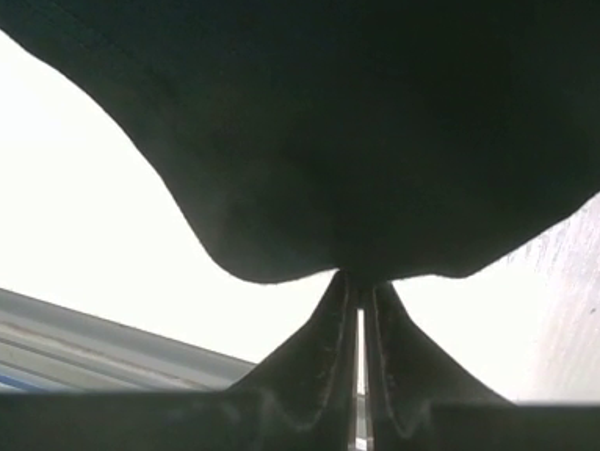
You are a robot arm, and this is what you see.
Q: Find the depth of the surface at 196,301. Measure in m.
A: Around 0.256 meters.
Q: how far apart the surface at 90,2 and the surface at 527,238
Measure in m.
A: Around 0.125 meters.
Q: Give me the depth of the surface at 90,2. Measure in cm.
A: Around 14.8 centimeters.
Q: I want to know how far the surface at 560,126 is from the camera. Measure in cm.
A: Around 12.9 centimeters.
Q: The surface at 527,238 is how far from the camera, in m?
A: Around 0.159 meters.
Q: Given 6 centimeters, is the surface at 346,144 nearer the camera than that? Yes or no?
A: No.
